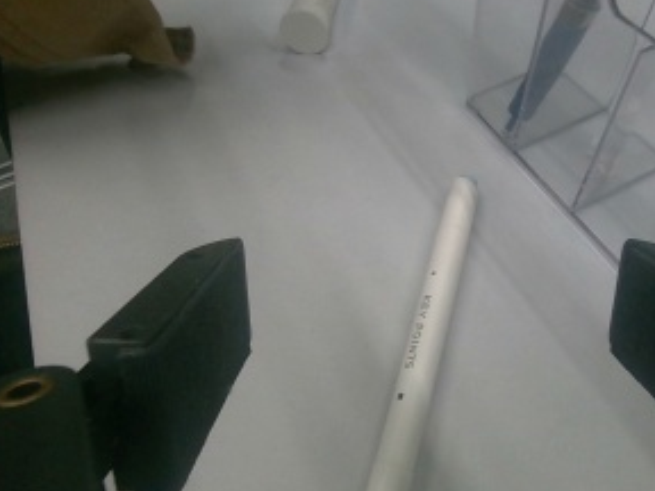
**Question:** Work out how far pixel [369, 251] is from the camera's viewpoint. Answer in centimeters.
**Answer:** ~20 cm

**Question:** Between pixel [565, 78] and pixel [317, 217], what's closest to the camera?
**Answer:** pixel [565, 78]

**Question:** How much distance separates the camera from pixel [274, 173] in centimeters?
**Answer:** ~23 cm

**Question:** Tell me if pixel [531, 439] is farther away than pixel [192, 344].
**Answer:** yes

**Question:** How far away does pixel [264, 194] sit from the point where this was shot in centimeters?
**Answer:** ~23 cm

